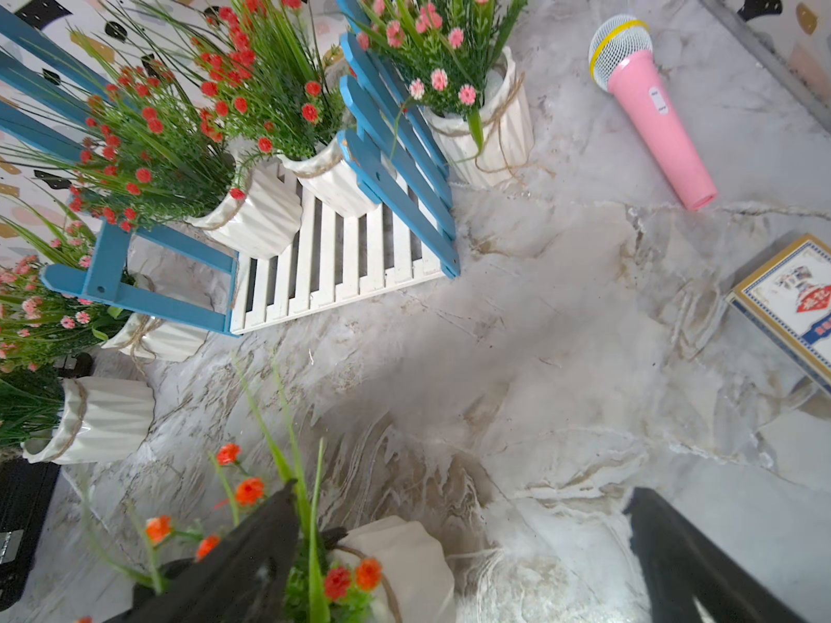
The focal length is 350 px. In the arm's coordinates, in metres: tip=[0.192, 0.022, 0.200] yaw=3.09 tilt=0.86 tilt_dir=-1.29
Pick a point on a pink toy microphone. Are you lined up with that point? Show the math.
Pink toy microphone: pixel (622, 68)
Spot straight below the gripper: (558, 465)
Gap right in the picture: about 0.082 m
Gap up in the picture: about 0.293 m
Picture right, in the arm's axes = (cos(yaw), sin(yaw)) = (cos(3.09), sin(3.09)) = (-0.999, 0.052)
Picture up, in the arm's axes = (-sin(yaw), cos(yaw)) = (-0.052, -0.999)
Move = gap right * picture right + gap up * picture up = 0.082 * (-0.999, 0.052) + 0.293 * (-0.052, -0.999) = (-0.097, -0.288) m
Target = tip + move = (0.192, 0.022) + (-0.097, -0.288) = (0.095, -0.266) m
Length of the move = sqrt((-0.097)^2 + (-0.288)^2) = 0.304 m
Lined up (within 0.02 m)? 0.304 >= 0.02, so no
